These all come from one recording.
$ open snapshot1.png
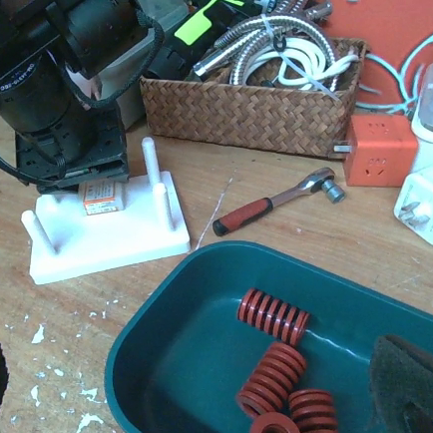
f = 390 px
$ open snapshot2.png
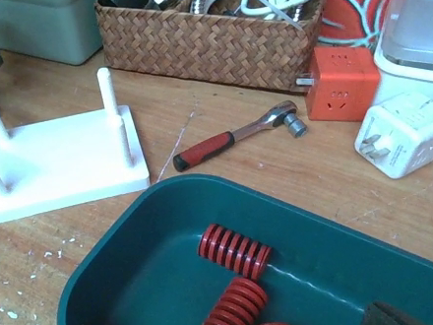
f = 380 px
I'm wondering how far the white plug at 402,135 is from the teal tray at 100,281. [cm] ~28.3 centimeters
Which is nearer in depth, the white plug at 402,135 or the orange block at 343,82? The white plug
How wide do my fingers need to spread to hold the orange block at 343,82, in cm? ~6.4 centimeters
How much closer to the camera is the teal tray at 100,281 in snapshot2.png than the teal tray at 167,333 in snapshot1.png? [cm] 4.3 centimeters
